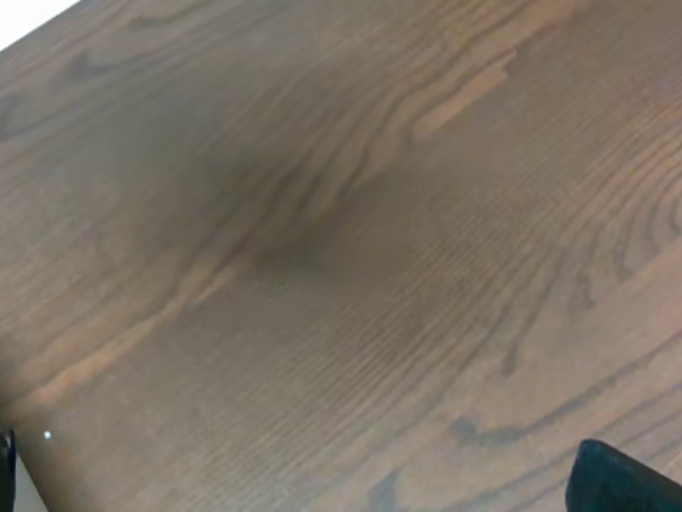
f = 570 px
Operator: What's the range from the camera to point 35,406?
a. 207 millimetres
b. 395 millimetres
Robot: b
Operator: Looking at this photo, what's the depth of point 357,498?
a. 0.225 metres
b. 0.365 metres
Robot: b
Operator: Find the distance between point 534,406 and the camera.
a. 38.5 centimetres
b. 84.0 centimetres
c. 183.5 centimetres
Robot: a
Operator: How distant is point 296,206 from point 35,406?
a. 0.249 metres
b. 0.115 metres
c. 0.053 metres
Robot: a
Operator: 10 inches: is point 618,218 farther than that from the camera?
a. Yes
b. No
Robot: a
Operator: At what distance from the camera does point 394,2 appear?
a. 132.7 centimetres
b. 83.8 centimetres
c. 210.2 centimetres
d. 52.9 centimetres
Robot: d
